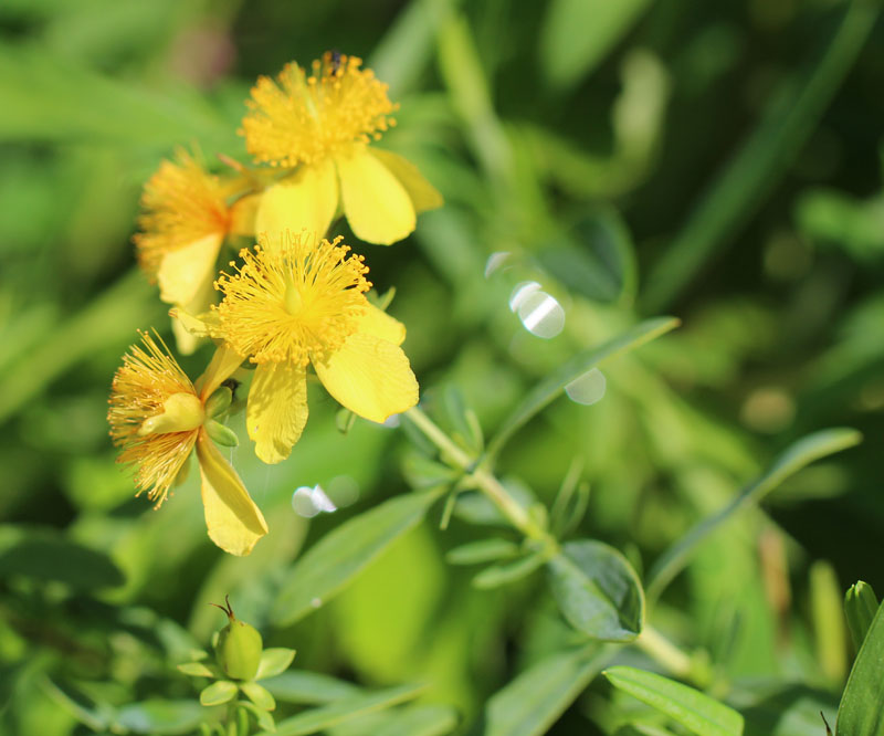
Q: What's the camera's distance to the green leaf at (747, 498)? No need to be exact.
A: 16 centimeters
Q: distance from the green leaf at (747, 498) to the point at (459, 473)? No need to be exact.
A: 4 centimeters
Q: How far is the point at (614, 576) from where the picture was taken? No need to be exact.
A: 15 centimeters
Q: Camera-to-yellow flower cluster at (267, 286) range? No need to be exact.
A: 15 centimeters
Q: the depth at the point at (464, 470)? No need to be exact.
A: 15 centimeters
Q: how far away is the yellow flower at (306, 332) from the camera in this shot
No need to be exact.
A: 15 centimeters
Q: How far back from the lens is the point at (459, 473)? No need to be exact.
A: 15 centimeters
